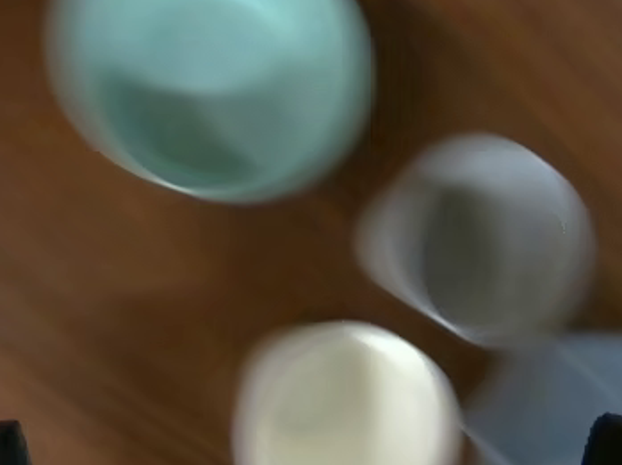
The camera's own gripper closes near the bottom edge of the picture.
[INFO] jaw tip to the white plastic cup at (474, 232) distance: 234 mm
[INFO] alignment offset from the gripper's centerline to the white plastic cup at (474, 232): right: 85 mm, down: 58 mm
